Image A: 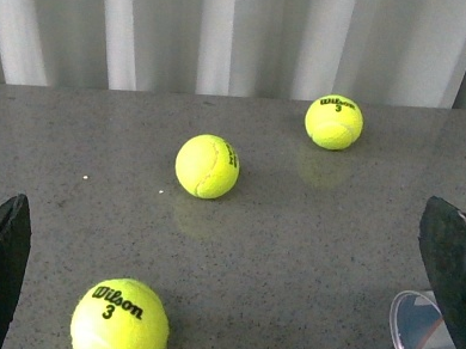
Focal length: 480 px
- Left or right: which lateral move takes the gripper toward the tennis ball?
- left
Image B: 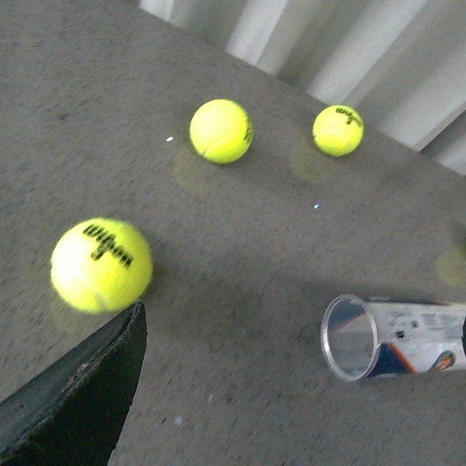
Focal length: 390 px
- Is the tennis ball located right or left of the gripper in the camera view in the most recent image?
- left
